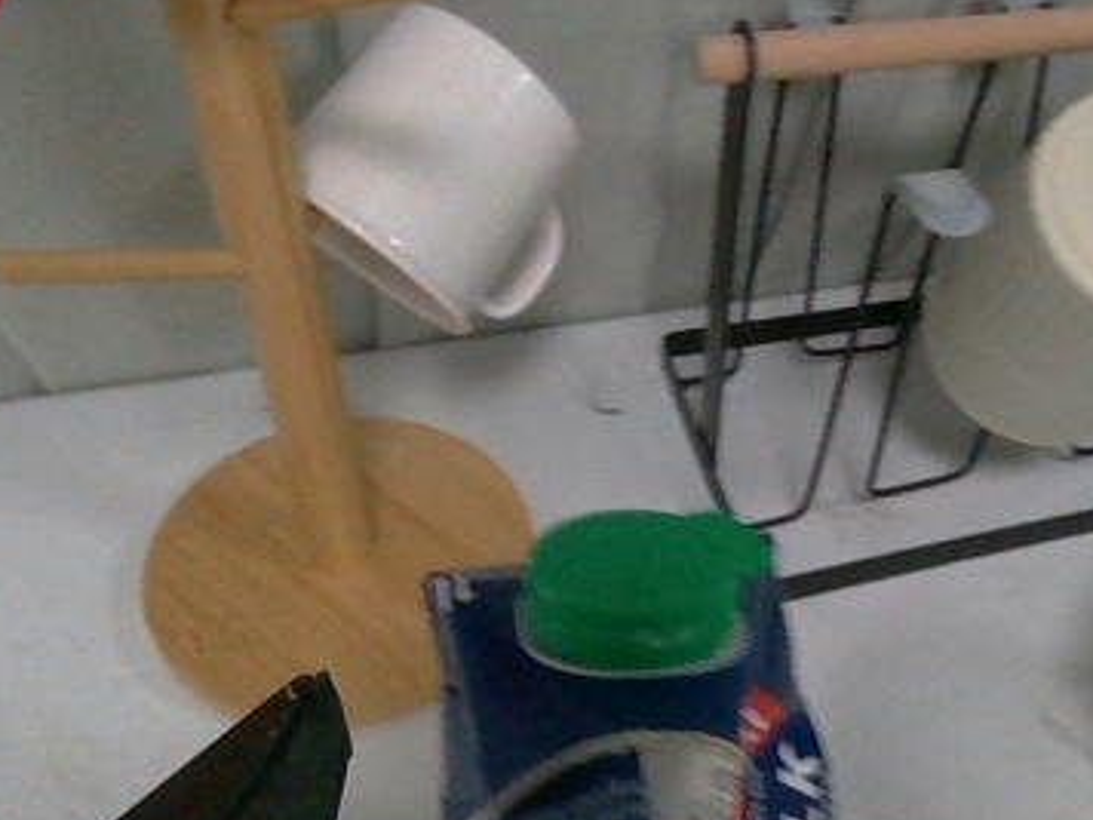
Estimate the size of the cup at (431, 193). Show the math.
Physical size ≈ 7.9 cm
Endpoints: (369, 278), (525, 65)
Apparent size = √((525 - 369)² + (278 - 65)²) = 264 px
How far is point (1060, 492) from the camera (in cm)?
46.4
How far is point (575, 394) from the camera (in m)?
0.484
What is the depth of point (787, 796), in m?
0.221
